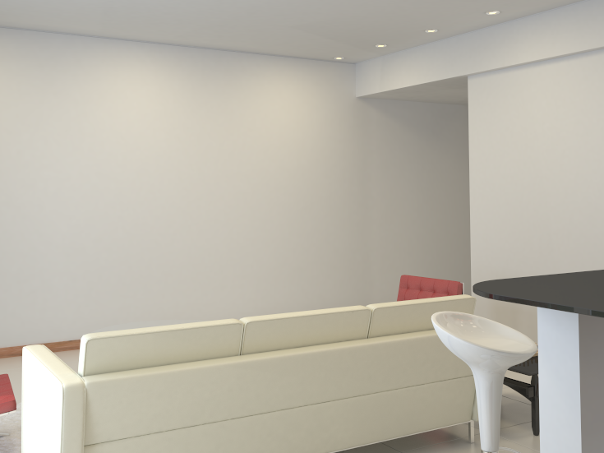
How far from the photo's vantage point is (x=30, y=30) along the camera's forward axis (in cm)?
711

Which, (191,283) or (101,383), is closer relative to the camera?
(101,383)

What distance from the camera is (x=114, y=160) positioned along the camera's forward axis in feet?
24.9

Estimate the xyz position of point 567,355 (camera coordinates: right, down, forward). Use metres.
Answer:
(0.98, 0.47, 2.72)

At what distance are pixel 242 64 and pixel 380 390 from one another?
16.7ft

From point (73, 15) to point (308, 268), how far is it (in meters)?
3.98

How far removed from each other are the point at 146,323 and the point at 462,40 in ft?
13.8

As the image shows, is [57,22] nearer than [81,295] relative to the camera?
Yes

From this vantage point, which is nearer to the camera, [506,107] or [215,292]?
[506,107]

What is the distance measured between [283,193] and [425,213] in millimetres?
2170

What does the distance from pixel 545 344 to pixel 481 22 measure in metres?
4.82

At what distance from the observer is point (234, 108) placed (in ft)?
27.1

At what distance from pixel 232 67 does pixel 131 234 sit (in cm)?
220

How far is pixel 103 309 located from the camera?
24.9 ft

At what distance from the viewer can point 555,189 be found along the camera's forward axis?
259 inches

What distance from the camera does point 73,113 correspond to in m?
7.35

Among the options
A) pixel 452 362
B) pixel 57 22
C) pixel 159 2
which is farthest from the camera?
pixel 57 22

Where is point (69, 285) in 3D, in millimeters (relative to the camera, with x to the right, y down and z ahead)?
(-2335, 587, 7416)

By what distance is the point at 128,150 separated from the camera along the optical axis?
25.1 ft

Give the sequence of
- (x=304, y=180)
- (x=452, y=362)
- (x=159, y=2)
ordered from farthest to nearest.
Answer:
(x=304, y=180) > (x=159, y=2) > (x=452, y=362)

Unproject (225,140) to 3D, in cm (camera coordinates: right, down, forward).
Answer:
(-87, -98, 821)

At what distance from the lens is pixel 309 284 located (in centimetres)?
884

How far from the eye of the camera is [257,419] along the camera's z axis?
3757mm
